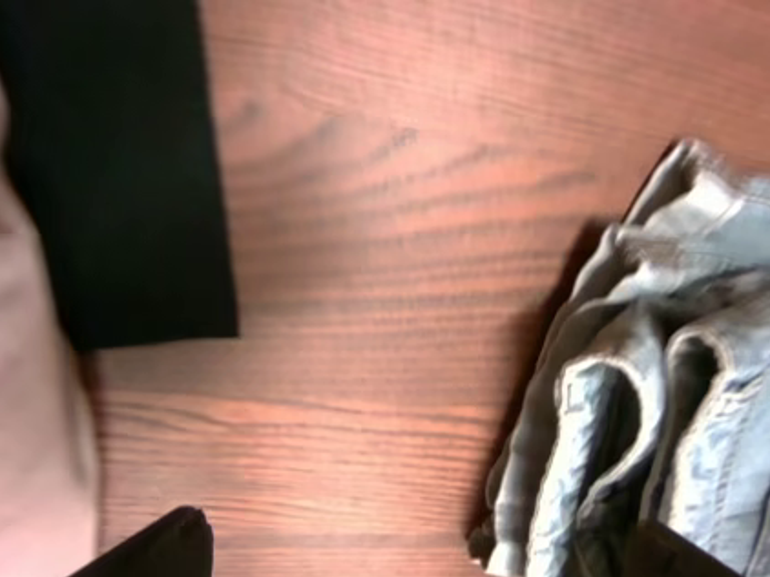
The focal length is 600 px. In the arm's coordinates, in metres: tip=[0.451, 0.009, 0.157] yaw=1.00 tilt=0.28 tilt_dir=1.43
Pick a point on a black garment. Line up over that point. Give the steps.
Black garment: pixel (114, 167)
Going straight down, the gripper lands at: (319, 281)
Gap right in the image ≈ -0.070 m
Gap up in the image ≈ 0.048 m
Image right, in the arm's axes = (cos(yaw), sin(yaw)) = (cos(1.00), sin(1.00)) = (0.540, 0.841)
Image up, in the arm's axes = (-sin(yaw), cos(yaw)) = (-0.841, 0.540)
Move = gap right × image right + gap up × image up = -0.070 × (0.540, 0.841) + 0.048 × (-0.841, 0.540) = (-0.078, -0.033) m
Goal = tip + move = (0.451, 0.009) + (-0.078, -0.033) = (0.373, -0.024) m
Distance to move = √((-0.078)² + (-0.033)²) = 0.085 m
Lined up already (within 0.02 m)? 0.085 ≥ 0.02, so no
